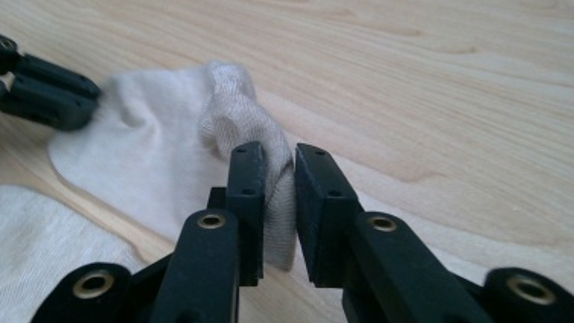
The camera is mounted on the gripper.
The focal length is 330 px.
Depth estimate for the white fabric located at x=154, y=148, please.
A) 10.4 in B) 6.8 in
B
